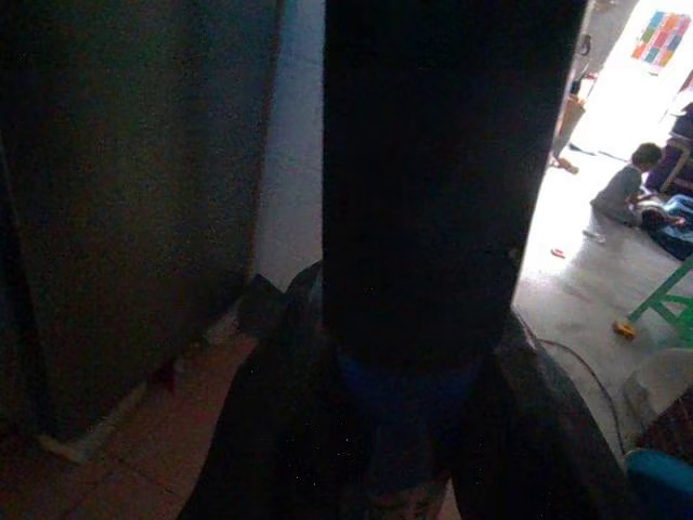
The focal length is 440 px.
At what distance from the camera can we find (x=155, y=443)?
36.23 inches

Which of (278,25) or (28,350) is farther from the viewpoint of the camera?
(278,25)

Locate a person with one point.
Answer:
[626, 190]

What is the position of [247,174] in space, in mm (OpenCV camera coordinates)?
(-233, -193, 1028)

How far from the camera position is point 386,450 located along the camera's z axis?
6.7cm

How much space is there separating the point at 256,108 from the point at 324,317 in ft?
3.21

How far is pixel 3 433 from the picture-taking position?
831 mm

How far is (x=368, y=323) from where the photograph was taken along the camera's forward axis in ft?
0.19

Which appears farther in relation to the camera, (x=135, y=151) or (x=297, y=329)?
(x=135, y=151)

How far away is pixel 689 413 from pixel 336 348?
1.37m

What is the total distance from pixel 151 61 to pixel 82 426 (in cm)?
66.7

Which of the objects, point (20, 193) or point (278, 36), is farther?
point (278, 36)

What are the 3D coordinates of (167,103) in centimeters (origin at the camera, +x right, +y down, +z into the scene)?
(-29.3, -25.1, 71.2)

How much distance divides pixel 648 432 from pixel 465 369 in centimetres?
147.7

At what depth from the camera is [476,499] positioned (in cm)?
6.7

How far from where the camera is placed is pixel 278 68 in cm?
102.0

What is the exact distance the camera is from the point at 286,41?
993mm

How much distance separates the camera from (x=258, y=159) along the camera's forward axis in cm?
105.3
